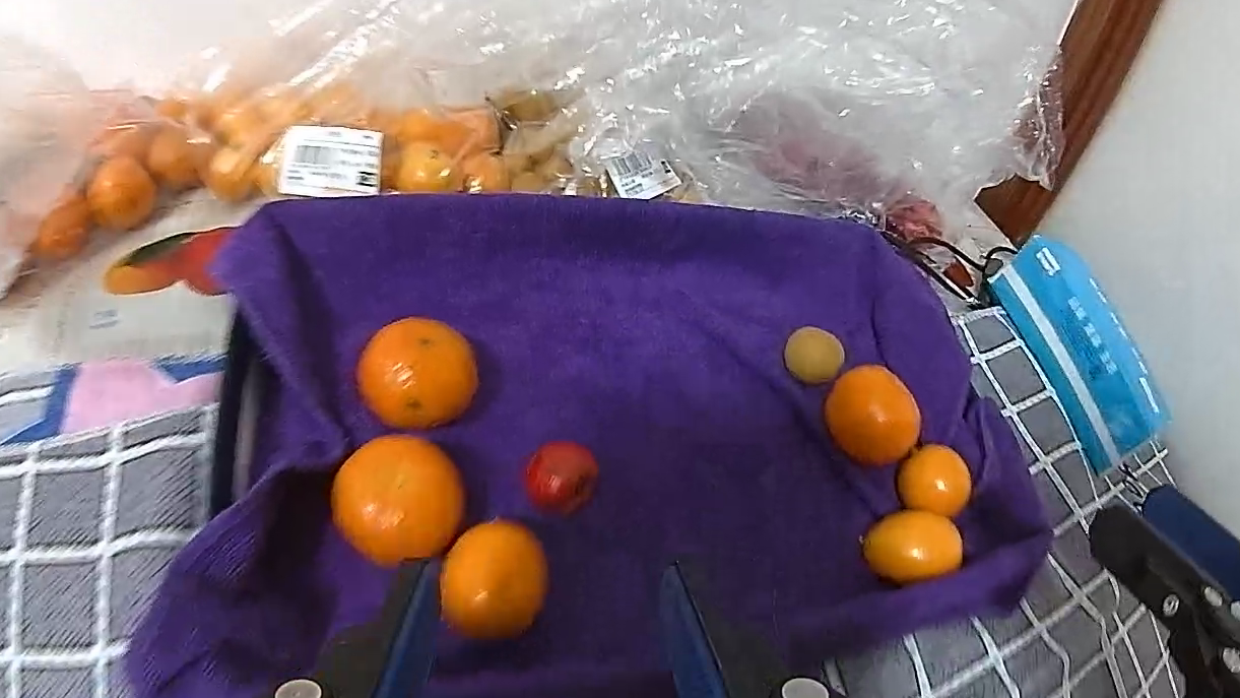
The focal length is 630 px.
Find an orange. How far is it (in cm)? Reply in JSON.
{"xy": [399, 493], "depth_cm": 17.9}
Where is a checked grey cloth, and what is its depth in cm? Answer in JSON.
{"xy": [50, 580], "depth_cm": 16.4}
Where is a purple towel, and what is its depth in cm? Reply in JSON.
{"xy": [625, 328], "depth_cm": 27.6}
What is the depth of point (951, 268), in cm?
35.8
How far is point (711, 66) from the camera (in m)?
0.269
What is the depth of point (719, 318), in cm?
29.0
